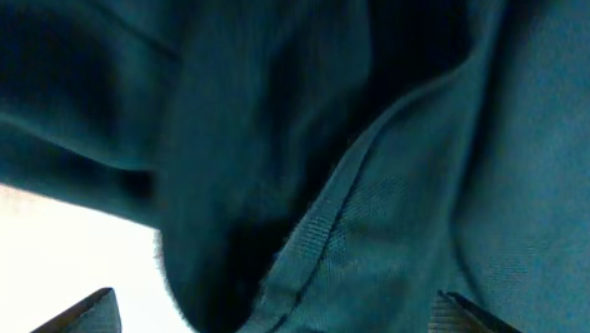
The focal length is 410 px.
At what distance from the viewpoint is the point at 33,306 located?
146mm

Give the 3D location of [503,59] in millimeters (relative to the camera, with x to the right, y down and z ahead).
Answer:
(57, -29, 112)

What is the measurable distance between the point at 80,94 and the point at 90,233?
0.184 feet

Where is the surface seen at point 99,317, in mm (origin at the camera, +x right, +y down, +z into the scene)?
(-40, 31, 83)

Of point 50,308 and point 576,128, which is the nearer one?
point 576,128

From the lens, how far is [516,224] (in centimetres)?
12.8

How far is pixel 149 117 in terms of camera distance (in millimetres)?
105

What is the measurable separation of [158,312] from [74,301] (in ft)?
0.101

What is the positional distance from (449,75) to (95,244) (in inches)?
4.96

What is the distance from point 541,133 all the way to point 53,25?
0.137m

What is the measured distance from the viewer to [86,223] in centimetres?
13.7

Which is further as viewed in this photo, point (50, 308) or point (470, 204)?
point (50, 308)

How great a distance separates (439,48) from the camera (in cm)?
10.8

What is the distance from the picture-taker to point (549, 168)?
0.122m

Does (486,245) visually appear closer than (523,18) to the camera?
No

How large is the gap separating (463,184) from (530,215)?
0.025 metres

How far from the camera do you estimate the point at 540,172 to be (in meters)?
0.123

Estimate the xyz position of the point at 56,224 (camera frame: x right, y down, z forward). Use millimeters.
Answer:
(-82, 20, 137)

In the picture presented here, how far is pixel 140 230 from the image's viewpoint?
13.8cm

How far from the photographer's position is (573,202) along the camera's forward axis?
12.7cm

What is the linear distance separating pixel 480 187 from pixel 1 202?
0.157 metres
